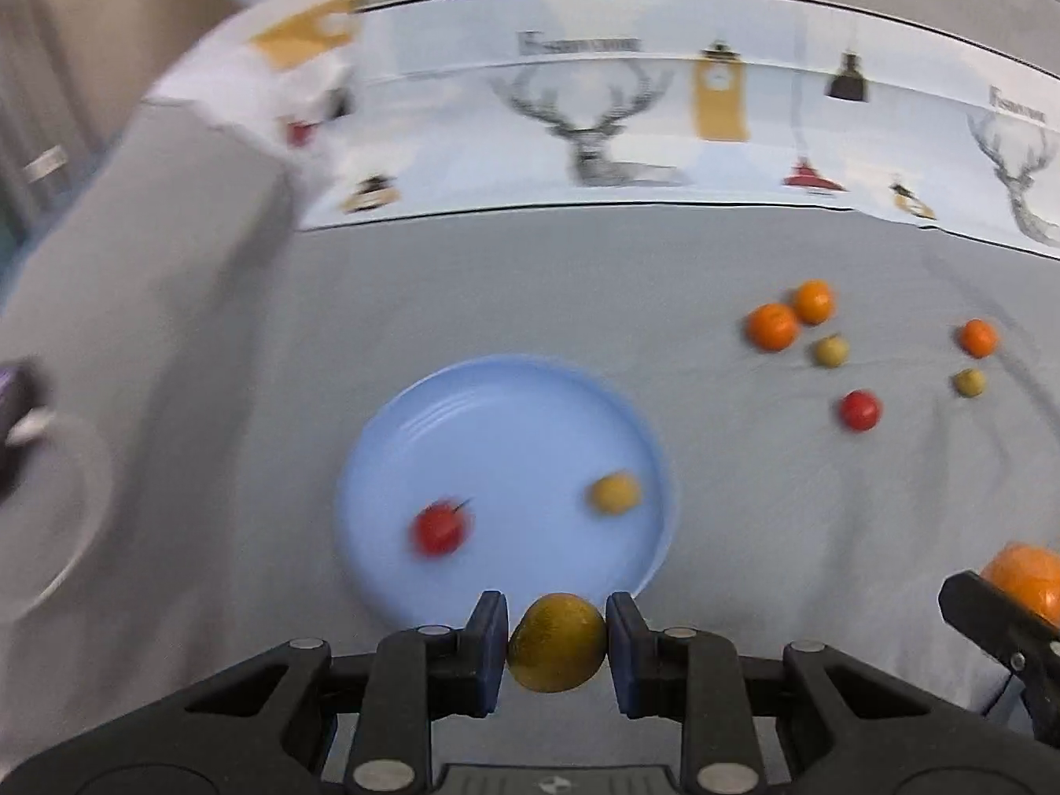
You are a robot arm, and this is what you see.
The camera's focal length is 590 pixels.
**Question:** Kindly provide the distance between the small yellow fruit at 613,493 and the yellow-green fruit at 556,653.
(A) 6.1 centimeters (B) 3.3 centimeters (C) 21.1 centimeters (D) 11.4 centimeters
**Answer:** C

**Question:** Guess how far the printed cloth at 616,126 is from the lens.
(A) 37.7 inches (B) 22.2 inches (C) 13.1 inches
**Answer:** B

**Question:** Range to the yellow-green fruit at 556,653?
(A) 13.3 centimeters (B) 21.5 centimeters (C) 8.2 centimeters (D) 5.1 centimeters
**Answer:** A

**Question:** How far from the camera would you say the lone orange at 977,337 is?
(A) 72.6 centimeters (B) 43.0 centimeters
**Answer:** B

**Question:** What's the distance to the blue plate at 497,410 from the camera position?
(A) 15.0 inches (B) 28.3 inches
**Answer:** A

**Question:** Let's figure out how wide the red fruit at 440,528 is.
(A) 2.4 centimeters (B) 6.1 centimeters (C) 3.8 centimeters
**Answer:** C

